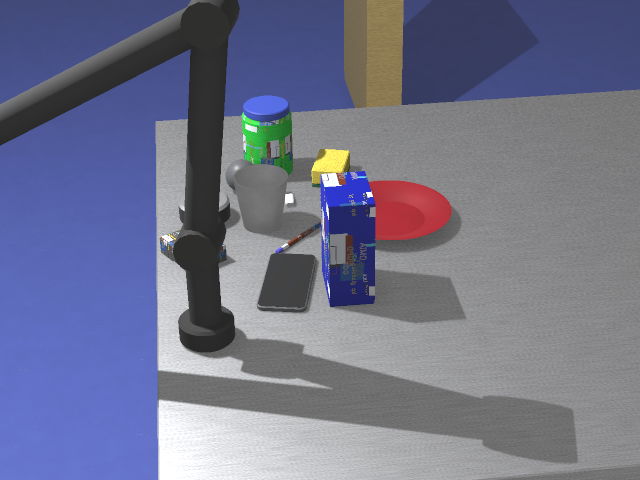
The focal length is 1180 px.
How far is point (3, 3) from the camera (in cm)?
503.7
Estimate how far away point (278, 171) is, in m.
1.94
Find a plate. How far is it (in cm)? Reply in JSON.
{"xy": [407, 210], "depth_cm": 198.0}
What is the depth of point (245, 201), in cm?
189.7
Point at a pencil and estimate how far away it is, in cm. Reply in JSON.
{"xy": [298, 238], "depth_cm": 190.2}
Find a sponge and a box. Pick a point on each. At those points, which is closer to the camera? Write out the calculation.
Sponge: pixel (330, 164), depth ≈ 206.4 cm
Box: pixel (348, 238), depth ≈ 168.4 cm
Depths: 168.4 < 206.4
Answer: box
